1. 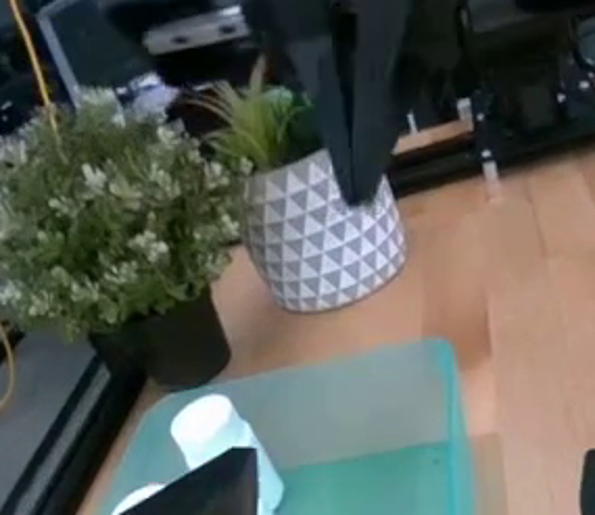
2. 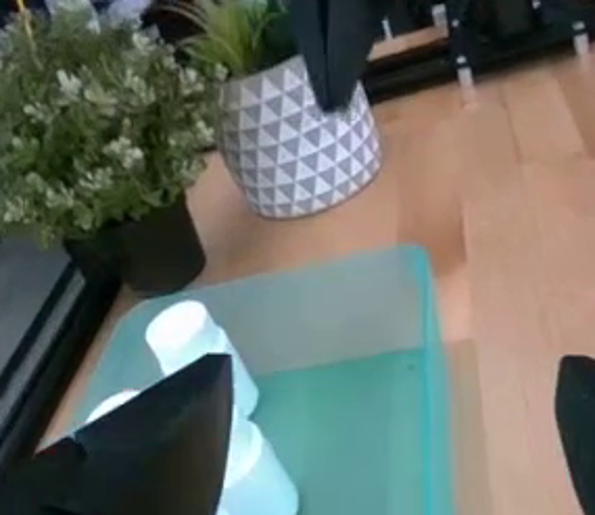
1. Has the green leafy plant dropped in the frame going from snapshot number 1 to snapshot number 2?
No
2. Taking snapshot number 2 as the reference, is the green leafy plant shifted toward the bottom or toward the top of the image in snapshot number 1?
Toward the bottom
